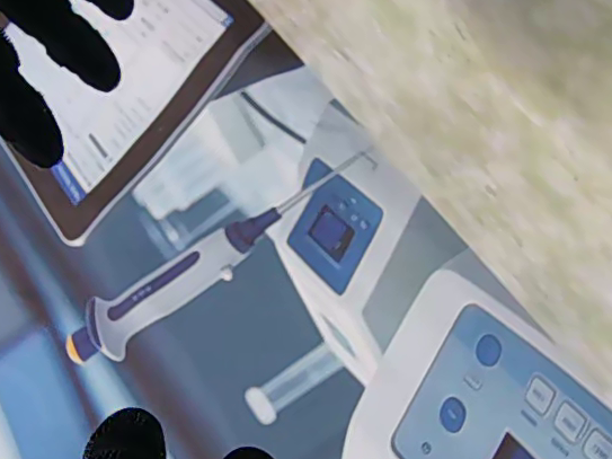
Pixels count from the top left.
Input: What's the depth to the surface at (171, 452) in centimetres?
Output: 63.3 centimeters or so.
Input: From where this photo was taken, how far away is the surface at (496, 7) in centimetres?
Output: Somewhere near 32.3 centimeters.
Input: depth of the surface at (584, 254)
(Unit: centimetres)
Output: Around 42.1 centimeters.
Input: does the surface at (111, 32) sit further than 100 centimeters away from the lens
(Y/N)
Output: N
